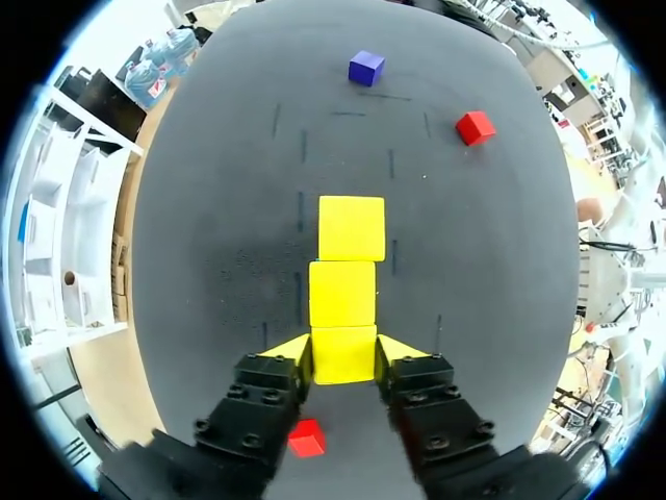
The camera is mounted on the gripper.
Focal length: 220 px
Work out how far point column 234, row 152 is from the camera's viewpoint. 18.6 cm.
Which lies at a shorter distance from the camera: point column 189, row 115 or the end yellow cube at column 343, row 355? The end yellow cube at column 343, row 355.
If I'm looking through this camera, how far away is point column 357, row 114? 19.6 cm.
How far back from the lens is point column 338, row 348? 9.7 cm.
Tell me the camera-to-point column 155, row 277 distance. 17.4 cm.
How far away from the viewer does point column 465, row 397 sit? 19.0 cm.
